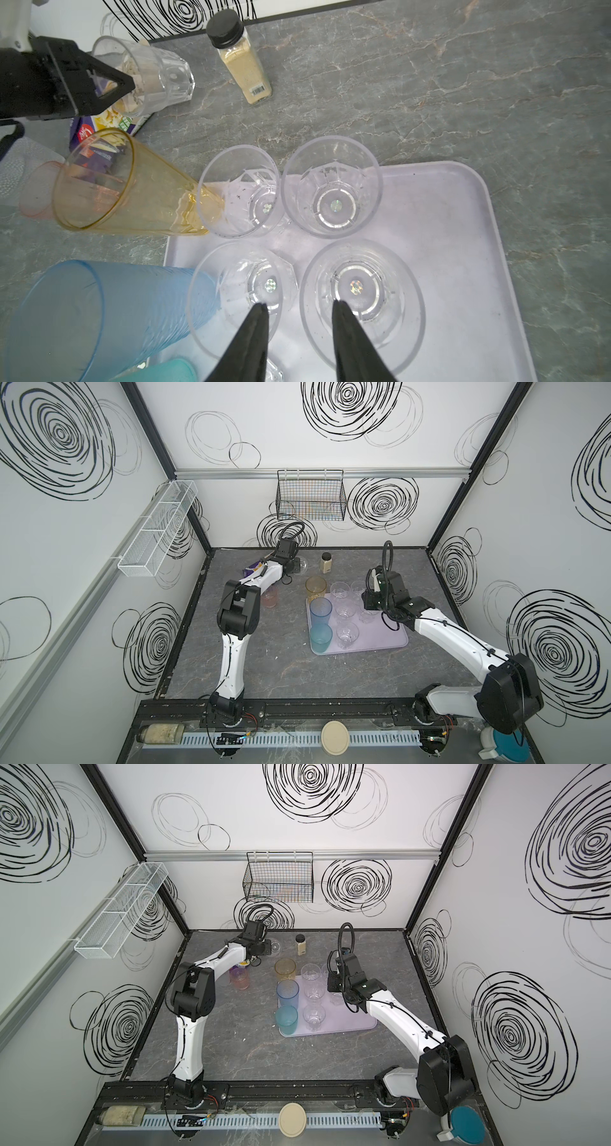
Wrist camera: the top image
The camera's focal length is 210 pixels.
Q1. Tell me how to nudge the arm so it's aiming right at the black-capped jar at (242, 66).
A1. left by 0.068 meters, then up by 0.096 meters

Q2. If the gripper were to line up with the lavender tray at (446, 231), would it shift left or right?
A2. right

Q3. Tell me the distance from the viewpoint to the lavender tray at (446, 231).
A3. 0.225 meters

